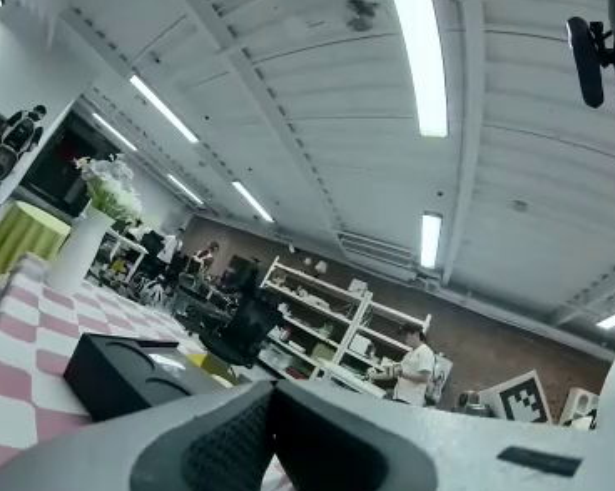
Judging by eye, the surface at (308, 359) is 13.2 ft from the camera.
In camera coordinates, the surface at (294, 246) has a depth of 16.8 ft.
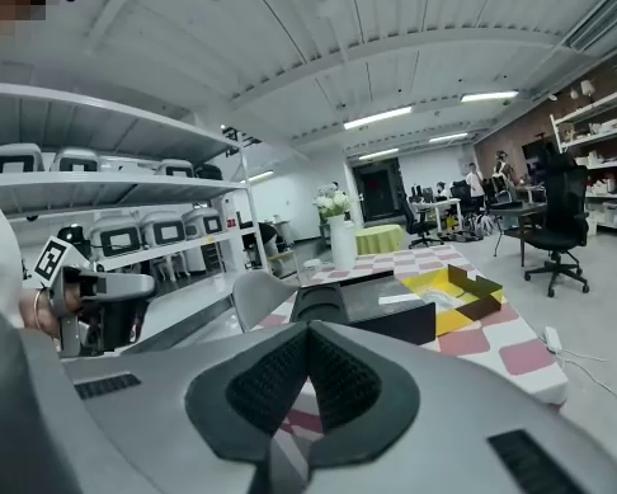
Judging by eye, the surface at (239, 75) is 5.9 ft from the camera.
In camera coordinates, the surface at (316, 89) has a depth of 8.0 ft.
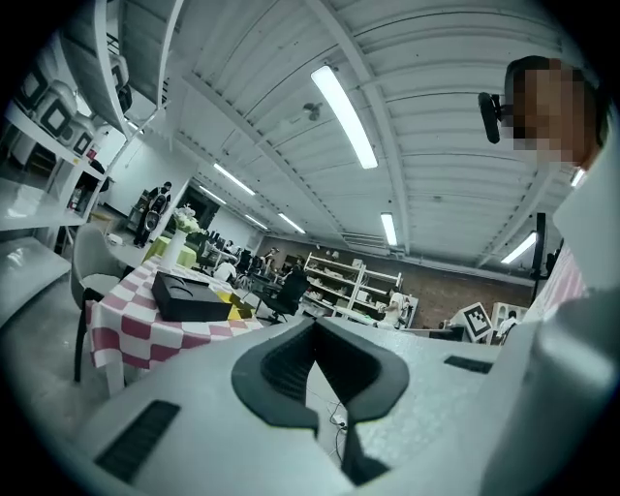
Judging by eye, the surface at (236, 286) is 13.1 ft from the camera.
In camera coordinates, the surface at (314, 158) has a depth of 7.8 ft.
